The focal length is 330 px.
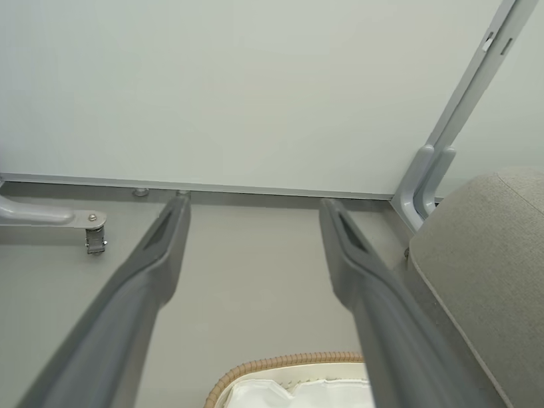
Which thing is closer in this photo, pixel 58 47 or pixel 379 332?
pixel 379 332

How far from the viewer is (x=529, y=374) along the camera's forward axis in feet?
1.442

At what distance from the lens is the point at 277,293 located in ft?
2.255

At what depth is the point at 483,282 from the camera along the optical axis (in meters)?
0.518

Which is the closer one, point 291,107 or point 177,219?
point 177,219

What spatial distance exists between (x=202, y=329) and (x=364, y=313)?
56.2cm

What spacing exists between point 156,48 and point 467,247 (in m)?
0.646

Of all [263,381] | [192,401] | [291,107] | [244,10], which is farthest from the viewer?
[291,107]

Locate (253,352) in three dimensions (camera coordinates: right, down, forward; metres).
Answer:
(-0.033, 0.270, 0.573)

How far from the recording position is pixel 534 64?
756 mm

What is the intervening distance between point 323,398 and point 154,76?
0.627 meters

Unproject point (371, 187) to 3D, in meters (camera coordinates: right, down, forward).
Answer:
(0.268, -0.044, 0.894)

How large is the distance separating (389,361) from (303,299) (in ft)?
2.120

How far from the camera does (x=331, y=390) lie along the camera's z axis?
18.33 inches

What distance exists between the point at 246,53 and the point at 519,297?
1.964ft

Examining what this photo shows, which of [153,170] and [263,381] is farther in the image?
[153,170]

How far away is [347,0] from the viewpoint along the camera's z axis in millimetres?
602

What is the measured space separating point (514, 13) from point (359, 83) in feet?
1.101

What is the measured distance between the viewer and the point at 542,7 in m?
0.677

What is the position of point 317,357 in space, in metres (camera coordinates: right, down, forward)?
(0.062, 0.208, 0.434)

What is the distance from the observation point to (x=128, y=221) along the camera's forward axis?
29.74 inches

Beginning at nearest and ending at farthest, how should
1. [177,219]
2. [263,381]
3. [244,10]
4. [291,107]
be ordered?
1. [177,219]
2. [263,381]
3. [244,10]
4. [291,107]

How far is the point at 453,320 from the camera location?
56.4cm
